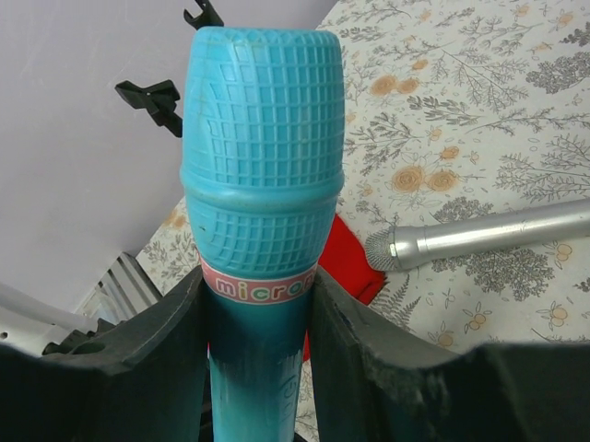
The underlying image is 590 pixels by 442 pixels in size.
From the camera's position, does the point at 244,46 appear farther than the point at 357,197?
No

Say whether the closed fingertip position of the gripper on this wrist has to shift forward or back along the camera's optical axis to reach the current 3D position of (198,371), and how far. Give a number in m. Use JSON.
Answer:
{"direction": "back", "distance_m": 0.041}

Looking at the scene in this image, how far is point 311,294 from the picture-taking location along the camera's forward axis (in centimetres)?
12.2

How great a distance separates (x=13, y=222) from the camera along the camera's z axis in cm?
61.2

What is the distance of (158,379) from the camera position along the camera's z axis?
6.6 centimetres

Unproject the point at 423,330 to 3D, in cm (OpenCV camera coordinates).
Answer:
(12.5, 10.7, 40.1)

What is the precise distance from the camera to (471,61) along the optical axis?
1.766 ft

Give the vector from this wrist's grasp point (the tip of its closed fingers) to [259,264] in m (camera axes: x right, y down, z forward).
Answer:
(0.004, -0.008, -0.043)

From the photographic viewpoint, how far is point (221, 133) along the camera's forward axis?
9.2cm

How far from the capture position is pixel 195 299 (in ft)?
0.35

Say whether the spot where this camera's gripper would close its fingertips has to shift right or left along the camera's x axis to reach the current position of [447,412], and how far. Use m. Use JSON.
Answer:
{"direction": "right", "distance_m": 0.029}

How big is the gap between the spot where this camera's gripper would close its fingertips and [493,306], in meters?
0.31

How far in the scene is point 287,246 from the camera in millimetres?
105

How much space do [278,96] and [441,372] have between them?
0.07 m

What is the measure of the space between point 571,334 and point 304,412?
252 millimetres

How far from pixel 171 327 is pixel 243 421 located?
6.7 centimetres

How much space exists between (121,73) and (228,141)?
642 mm

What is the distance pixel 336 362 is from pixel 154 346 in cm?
3.7

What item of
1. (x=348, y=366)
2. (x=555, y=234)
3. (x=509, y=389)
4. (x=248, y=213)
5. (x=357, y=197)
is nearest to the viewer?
(x=509, y=389)

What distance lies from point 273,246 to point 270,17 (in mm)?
767

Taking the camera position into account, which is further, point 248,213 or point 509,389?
point 248,213

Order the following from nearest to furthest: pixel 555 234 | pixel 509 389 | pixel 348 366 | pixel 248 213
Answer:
pixel 509 389
pixel 348 366
pixel 248 213
pixel 555 234

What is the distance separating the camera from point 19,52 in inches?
21.09

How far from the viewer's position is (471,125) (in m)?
0.49

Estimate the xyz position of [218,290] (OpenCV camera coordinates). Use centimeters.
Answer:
(-2.2, 2.0, 11.4)

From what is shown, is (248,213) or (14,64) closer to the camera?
(248,213)

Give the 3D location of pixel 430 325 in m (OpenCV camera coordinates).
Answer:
(0.132, 0.102, 0.400)
